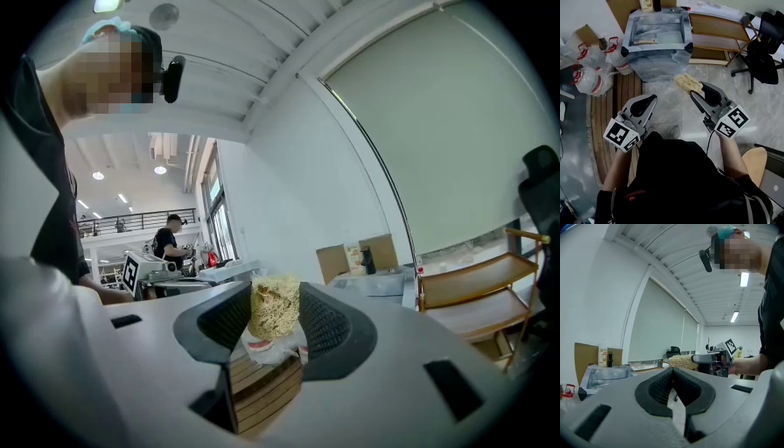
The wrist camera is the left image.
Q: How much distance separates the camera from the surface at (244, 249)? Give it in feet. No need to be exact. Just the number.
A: 7
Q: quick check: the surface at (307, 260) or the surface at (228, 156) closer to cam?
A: surface at (307, 260)
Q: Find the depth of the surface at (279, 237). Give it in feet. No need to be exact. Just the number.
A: 5
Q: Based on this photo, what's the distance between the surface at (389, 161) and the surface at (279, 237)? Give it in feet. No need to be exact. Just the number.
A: 4
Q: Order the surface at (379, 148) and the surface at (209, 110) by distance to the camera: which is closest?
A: surface at (379, 148)
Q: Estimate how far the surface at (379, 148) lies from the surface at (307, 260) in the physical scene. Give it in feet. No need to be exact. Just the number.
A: 4
